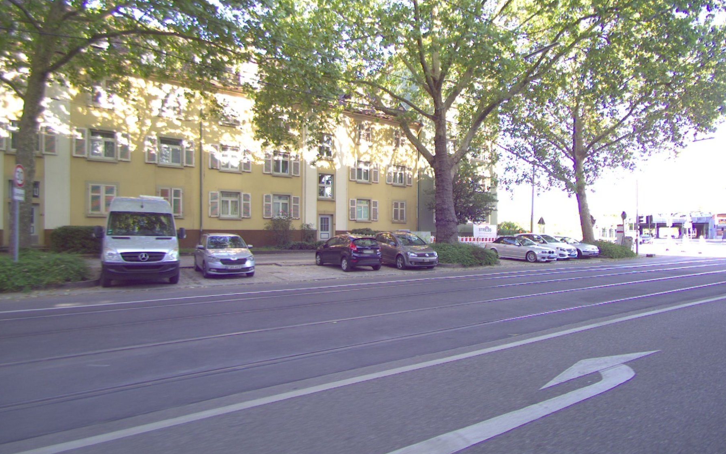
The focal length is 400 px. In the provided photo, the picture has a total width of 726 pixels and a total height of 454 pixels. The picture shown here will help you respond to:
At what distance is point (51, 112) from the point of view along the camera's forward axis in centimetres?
2141

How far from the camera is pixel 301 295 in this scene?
923 centimetres

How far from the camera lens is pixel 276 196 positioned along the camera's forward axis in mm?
28179

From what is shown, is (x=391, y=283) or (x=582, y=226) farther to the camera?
(x=582, y=226)

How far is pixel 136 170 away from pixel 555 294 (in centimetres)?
2314

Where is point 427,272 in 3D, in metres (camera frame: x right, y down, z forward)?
(2.40, 1.63, 14.68)

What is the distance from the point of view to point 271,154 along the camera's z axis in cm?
2791

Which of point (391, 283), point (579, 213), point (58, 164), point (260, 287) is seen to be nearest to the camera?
point (260, 287)

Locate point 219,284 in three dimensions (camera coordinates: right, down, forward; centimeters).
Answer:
(-444, 170, 1243)

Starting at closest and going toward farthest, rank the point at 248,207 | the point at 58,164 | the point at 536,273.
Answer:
the point at 536,273
the point at 58,164
the point at 248,207

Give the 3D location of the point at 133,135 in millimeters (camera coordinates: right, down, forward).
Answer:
(-13216, -5061, 23412)

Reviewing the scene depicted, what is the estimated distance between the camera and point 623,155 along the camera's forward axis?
1177 inches

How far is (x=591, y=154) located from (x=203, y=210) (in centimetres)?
2901

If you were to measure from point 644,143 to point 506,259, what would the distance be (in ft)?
46.5

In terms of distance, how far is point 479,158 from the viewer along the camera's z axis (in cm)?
3807

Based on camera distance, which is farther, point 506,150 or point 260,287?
point 506,150

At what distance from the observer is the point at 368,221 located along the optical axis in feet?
104

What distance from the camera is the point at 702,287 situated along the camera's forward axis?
10.3m

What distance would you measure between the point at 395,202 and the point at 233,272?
21.2 m

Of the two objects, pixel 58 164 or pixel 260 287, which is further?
pixel 58 164

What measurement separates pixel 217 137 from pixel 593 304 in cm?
2372

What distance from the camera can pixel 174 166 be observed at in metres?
24.5

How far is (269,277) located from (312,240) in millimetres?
11581
